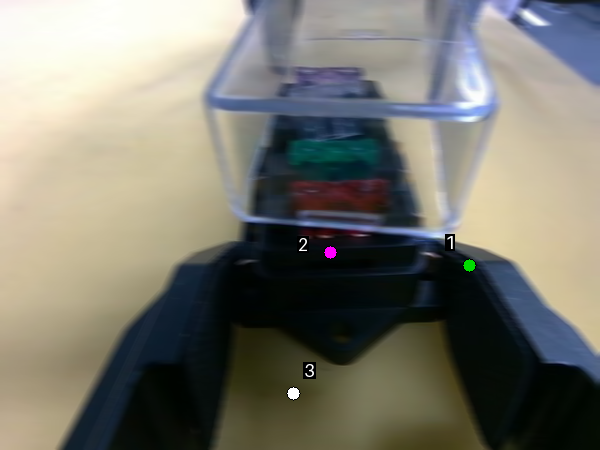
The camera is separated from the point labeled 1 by 7.6 centimeters.
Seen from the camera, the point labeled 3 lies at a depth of 8.9 centimeters.
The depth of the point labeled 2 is 8.1 centimeters.
